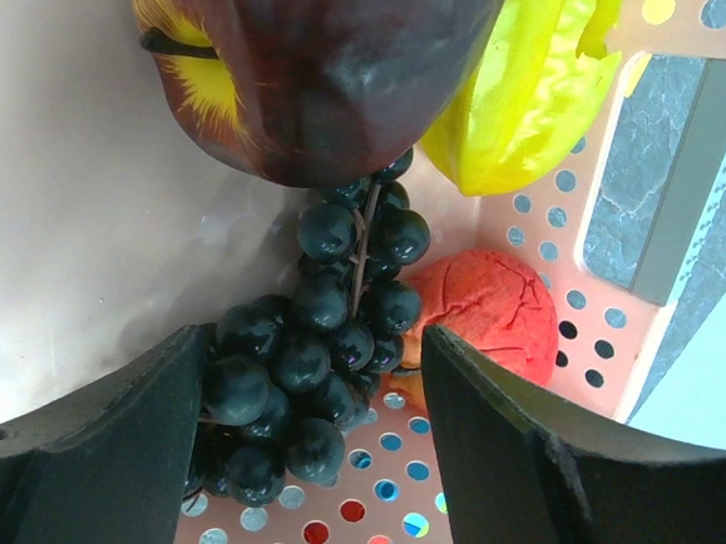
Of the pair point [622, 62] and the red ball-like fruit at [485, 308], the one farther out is the red ball-like fruit at [485, 308].
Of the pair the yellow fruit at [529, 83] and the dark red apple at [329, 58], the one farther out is the yellow fruit.
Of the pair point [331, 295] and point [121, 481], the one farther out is point [331, 295].
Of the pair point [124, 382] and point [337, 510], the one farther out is point [337, 510].
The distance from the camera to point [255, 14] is 8.3 cm.
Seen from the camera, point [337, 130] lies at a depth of 9.6 cm.
